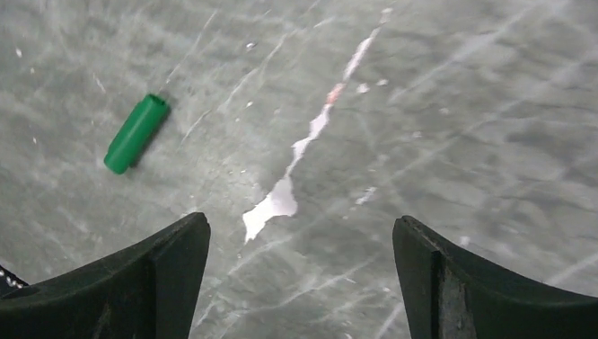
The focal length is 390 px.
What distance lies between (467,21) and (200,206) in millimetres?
147

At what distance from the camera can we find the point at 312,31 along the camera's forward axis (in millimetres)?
170

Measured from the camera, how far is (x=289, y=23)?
0.562 feet

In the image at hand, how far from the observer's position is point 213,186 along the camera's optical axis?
0.634 feet

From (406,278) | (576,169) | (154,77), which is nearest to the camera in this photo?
(406,278)

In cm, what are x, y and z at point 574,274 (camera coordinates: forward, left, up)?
(16.3, -12.0, -4.6)

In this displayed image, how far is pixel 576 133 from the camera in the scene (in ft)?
0.503

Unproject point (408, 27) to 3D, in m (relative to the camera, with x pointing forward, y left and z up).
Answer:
(0.161, -0.046, 0.059)

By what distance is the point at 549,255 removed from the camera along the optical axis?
0.164 meters

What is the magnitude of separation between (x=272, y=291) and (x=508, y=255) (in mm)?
113

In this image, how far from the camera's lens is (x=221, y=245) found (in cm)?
19.8

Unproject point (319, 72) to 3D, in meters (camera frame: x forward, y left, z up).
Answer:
(0.172, -0.009, 0.043)

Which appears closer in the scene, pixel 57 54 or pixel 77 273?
pixel 77 273

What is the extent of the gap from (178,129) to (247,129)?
0.116ft

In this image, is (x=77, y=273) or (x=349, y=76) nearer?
(x=77, y=273)

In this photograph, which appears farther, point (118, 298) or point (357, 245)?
point (357, 245)

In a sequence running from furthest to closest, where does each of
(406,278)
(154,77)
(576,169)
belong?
1. (154,77)
2. (576,169)
3. (406,278)

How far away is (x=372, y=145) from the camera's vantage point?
0.566 ft

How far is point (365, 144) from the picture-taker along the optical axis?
173 millimetres

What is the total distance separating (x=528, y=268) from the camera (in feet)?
0.546

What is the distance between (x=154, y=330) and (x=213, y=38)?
0.128 metres

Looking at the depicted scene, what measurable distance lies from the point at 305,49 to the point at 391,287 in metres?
0.116

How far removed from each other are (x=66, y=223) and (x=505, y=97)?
0.747 feet
